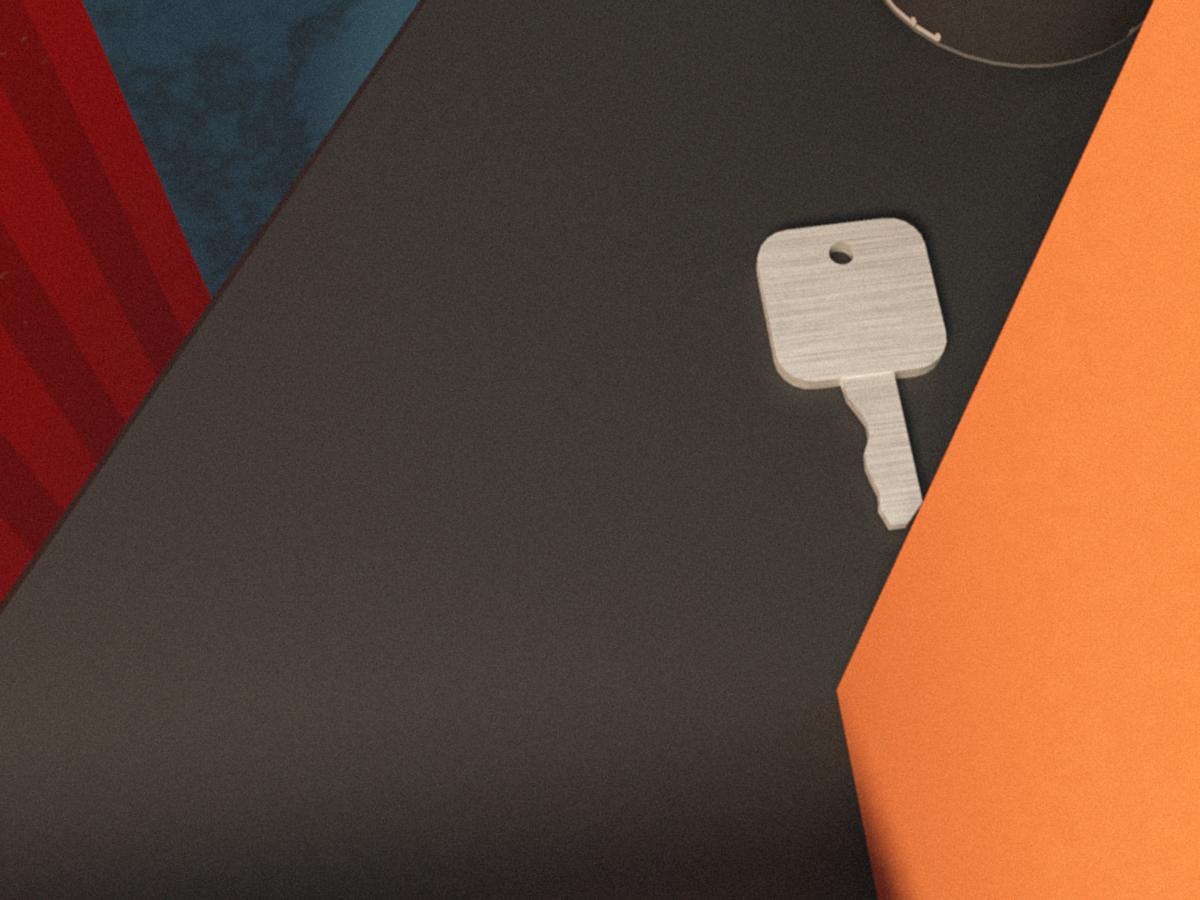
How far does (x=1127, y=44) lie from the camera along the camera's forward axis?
29.3cm

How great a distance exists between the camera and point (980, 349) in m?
0.271

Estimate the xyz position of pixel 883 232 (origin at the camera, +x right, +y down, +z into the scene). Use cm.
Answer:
(4.4, -3.4, 27.6)

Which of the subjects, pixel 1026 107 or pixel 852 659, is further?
pixel 1026 107

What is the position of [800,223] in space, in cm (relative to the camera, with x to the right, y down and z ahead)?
(3.2, -3.6, 28.0)

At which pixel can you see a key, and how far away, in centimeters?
(857, 333), 26.9 centimeters

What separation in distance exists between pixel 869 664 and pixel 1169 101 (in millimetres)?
127

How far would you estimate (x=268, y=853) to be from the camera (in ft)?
0.792

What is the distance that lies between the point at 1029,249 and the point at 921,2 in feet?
0.142

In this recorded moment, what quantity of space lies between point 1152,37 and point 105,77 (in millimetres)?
683

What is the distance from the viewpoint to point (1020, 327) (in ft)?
0.464

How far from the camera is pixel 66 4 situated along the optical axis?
685 mm

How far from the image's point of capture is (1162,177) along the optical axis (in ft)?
0.356

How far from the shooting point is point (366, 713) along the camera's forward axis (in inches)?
9.80

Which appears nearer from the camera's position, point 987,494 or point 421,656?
point 987,494

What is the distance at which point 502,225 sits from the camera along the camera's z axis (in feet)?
0.918

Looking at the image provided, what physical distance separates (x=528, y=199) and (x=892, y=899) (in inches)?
4.80

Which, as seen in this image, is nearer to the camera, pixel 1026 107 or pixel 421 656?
pixel 421 656
